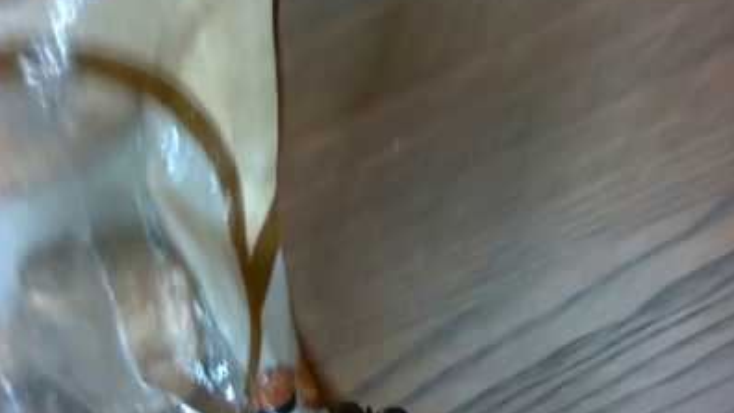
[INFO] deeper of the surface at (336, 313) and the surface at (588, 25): surface at (336, 313)
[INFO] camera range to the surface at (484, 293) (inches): 6.2
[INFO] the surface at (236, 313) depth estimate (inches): 6.3
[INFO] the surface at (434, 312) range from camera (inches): 6.3
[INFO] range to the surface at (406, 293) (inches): 6.2
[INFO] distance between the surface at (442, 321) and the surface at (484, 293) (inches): 0.5
